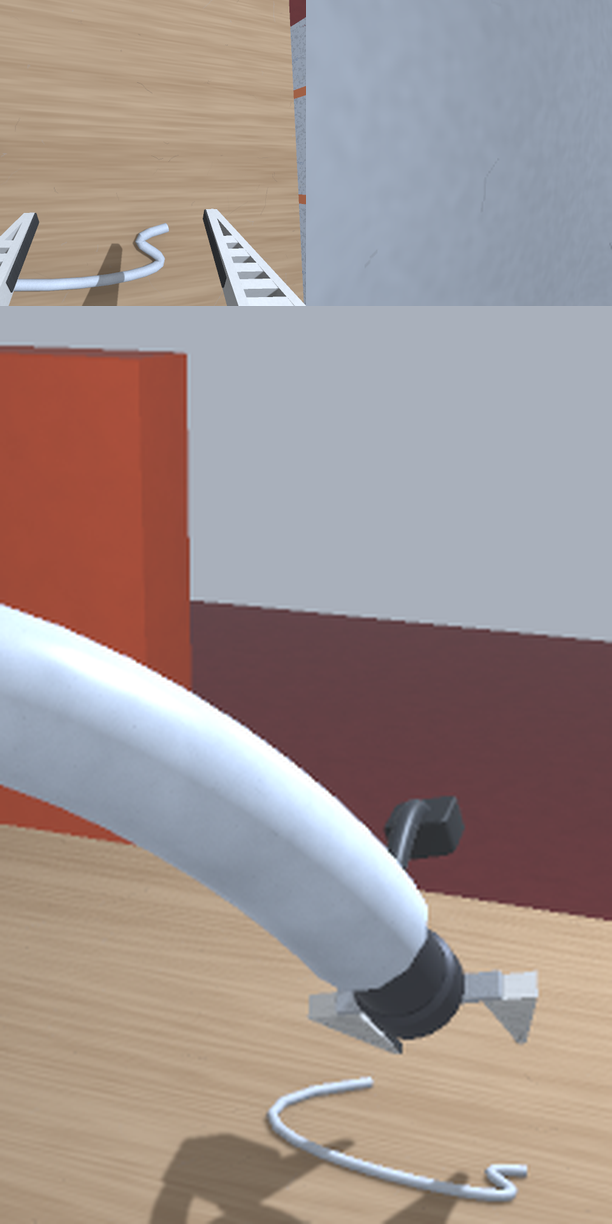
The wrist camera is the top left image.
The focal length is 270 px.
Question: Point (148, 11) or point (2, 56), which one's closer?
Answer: point (2, 56)

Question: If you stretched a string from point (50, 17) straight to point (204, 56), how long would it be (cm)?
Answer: 12.2 cm

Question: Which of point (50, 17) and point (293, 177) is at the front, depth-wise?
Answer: point (50, 17)

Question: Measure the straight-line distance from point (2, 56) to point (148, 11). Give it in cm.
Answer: 11.3 cm

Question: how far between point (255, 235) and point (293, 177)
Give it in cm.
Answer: 6.5 cm

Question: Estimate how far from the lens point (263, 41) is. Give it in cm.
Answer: 24.9 cm

